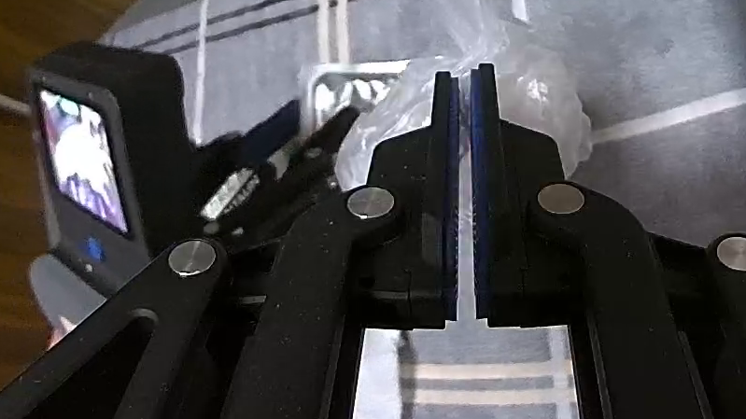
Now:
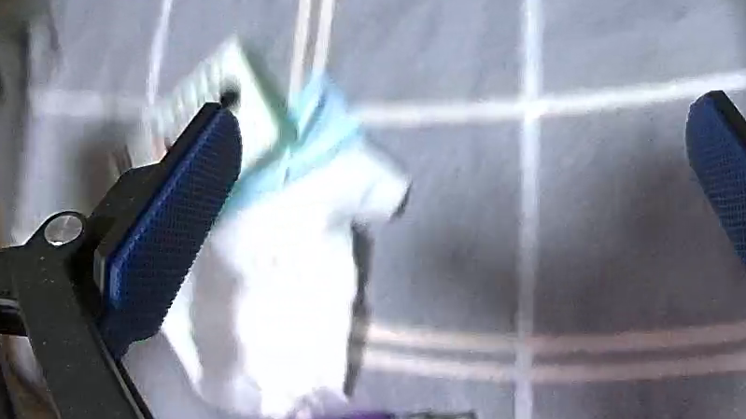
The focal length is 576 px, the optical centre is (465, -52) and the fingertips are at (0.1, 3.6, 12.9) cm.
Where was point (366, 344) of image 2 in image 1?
[416, 384]
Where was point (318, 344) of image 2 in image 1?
[373, 387]
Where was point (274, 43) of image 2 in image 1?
[301, 119]
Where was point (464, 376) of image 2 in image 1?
[508, 403]
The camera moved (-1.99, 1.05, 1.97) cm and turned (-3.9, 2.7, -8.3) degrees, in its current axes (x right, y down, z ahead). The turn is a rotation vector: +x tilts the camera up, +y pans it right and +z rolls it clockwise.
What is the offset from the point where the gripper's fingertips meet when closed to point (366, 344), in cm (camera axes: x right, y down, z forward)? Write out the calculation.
Same point in image 1: (416, 384)
Lens distortion: too large to triangulate
Depth: about 22.6 cm
Right of the camera: about -4.8 cm
Down from the camera: about 19.1 cm
Offset = (right, down, depth) - fingertips = (-4.8, 19.1, 22.6) - (0.1, 3.6, 12.9) = (-4.9, 15.5, 9.7) cm
Between the fingers? no
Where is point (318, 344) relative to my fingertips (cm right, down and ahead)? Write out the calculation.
Same point in image 1: (373, 387)
Lens distortion: too large to triangulate
Depth: about 23.1 cm
Right of the camera: about -7.4 cm
Down from the camera: about 19.9 cm
Offset = (right, down, depth) - fingertips = (-7.4, 19.9, 23.1) - (0.1, 3.6, 12.9) = (-7.5, 16.3, 10.2) cm
Between the fingers? no
